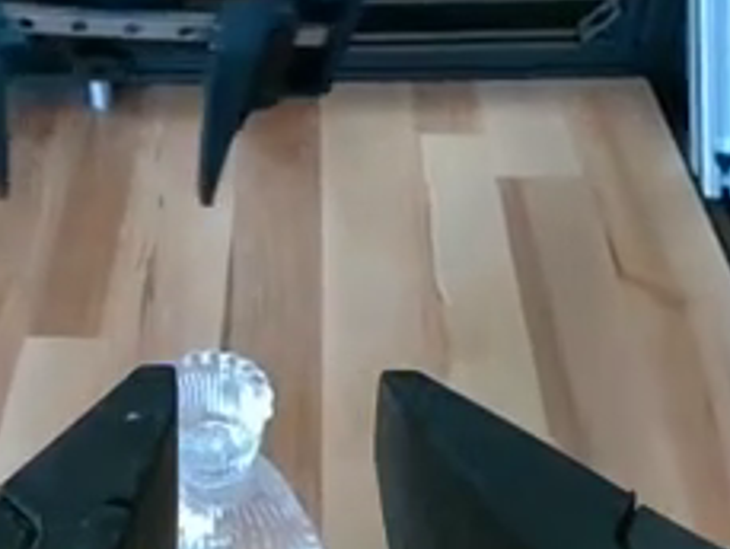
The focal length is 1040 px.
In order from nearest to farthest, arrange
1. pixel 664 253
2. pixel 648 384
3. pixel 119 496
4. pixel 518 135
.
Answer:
pixel 119 496, pixel 648 384, pixel 664 253, pixel 518 135

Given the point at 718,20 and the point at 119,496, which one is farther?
the point at 718,20

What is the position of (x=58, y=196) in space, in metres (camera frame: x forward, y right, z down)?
(0.529, -0.163, -0.041)

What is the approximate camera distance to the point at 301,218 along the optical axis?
524 millimetres

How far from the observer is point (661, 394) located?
451 millimetres

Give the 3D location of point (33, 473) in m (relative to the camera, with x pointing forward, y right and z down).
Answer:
(0.077, -0.025, 0.015)

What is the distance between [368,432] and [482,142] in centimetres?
21.3

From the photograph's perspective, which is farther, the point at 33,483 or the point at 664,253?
the point at 664,253

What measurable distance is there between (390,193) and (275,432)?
6.56 inches

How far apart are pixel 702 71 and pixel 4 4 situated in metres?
0.357

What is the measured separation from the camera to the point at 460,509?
0.276 feet

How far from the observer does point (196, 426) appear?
0.321 metres

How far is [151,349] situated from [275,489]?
0.330 ft

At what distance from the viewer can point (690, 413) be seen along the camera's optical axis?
0.445 m

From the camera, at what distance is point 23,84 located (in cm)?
60.6

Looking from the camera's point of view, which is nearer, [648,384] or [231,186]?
[648,384]

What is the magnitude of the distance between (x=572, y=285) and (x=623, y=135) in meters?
0.126

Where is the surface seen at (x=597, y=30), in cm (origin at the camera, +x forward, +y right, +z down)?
(61.4, 12.8, -13.9)

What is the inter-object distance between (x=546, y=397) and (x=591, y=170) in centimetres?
16.1

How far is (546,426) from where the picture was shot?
436 mm

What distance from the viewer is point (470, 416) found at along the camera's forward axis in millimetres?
95

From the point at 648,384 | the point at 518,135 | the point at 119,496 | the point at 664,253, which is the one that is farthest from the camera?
the point at 518,135

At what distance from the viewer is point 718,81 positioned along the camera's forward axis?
0.555 meters
